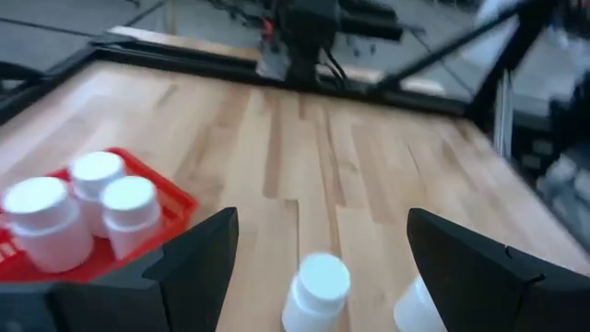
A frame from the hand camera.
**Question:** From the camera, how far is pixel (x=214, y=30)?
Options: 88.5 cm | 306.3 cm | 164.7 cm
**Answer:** 306.3 cm

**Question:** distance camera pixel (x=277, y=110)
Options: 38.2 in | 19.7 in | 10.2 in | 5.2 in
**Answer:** 19.7 in

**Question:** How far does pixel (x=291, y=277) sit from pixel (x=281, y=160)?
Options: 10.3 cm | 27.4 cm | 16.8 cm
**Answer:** 16.8 cm

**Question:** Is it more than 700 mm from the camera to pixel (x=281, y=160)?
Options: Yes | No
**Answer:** No

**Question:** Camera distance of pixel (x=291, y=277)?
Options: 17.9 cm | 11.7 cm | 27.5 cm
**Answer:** 27.5 cm

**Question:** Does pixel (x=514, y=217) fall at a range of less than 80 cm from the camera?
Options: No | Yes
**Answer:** Yes

